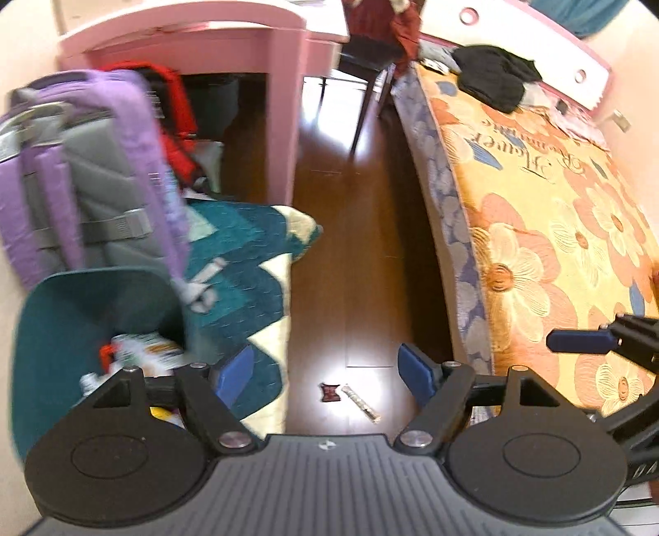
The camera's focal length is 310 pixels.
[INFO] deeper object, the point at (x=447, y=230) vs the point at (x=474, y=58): point at (x=474, y=58)
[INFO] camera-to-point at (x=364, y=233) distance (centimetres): 113.5
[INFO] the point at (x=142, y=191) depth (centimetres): 34.6
